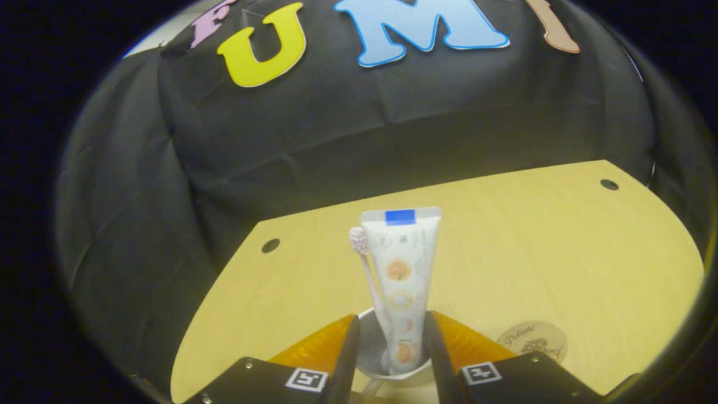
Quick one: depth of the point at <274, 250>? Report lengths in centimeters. 51.9
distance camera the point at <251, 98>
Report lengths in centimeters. 51.4
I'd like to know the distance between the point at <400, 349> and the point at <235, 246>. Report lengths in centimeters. 80.3
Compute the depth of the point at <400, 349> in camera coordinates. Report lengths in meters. 0.118
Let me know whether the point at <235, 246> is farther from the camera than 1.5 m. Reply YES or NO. NO
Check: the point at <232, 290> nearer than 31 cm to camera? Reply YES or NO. NO
